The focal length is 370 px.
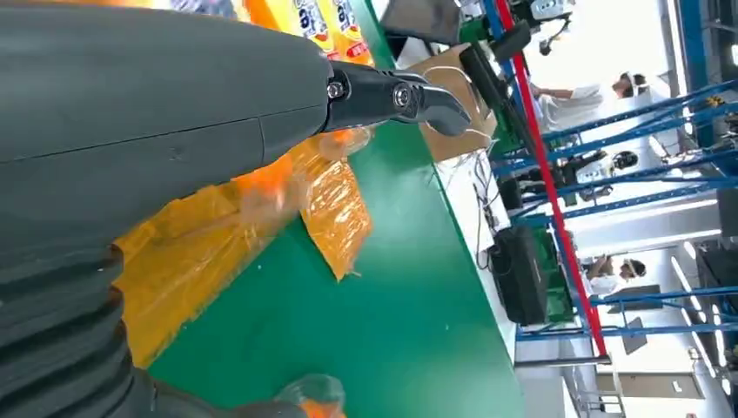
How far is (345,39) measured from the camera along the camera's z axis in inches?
18.22

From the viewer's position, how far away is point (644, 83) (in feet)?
9.093

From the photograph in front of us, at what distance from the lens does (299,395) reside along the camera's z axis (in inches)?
14.23

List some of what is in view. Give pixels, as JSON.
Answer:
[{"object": "green table", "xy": [392, 331]}, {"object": "sheet", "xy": [209, 252]}]
